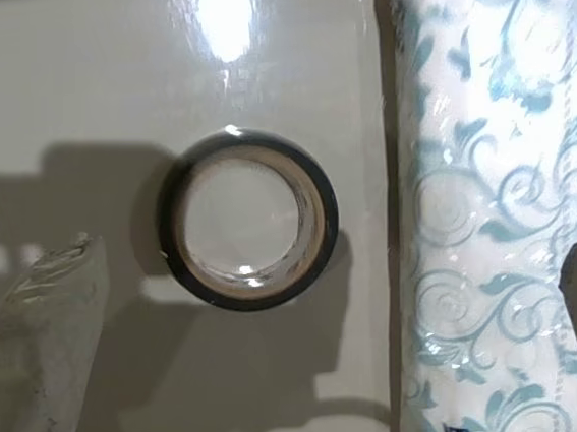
Left/right direction to push the blue-patterned white tissue pack to the black tape roll: left.
Considering only the image's vertical axis, the way the blue-patterned white tissue pack lies from the black tape roll is up.
